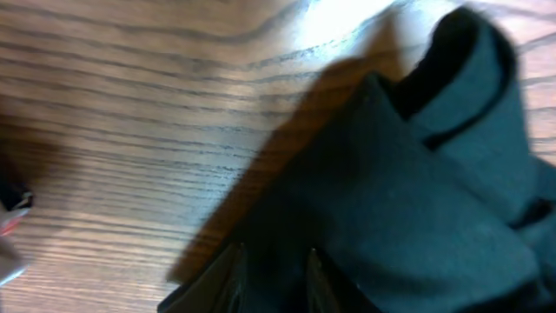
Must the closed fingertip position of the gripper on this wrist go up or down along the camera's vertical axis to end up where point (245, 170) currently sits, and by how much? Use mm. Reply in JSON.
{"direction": "up", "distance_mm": 27}

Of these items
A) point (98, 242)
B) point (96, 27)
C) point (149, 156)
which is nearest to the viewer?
point (96, 27)

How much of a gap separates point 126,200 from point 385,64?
0.14 m

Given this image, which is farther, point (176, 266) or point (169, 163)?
point (176, 266)

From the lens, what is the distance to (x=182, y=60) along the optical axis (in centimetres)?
10.9

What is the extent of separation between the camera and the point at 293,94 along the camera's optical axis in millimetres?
116

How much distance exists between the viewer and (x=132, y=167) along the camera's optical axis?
13.4cm

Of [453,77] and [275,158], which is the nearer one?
[453,77]

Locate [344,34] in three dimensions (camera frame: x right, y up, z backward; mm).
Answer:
(24, 46, -105)

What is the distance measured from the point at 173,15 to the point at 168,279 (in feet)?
0.49

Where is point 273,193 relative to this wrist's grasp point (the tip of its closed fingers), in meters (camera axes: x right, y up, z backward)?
(-0.002, 0.016, -0.041)

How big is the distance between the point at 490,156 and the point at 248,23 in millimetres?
115

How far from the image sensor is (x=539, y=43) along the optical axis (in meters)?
0.11

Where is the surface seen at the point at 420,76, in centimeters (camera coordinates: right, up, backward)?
(5.5, 3.1, -11.0)

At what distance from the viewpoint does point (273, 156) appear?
0.428 feet

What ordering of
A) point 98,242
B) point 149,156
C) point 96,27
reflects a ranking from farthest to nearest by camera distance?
point 98,242, point 149,156, point 96,27

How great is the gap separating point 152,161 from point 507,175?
6.46 inches

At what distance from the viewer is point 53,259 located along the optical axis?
165 mm

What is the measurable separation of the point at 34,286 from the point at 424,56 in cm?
25.4

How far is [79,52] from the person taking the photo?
0.11 metres

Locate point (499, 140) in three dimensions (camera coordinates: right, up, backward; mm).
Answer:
(93, 7, -118)

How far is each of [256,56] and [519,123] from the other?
111 mm

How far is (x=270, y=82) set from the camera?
114 millimetres

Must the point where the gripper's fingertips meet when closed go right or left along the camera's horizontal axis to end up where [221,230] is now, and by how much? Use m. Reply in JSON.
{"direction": "left", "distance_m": 0.030}

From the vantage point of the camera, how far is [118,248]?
16.1 centimetres

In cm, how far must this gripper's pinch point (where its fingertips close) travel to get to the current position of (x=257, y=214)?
4.7

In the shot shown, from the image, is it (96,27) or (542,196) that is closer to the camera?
(96,27)
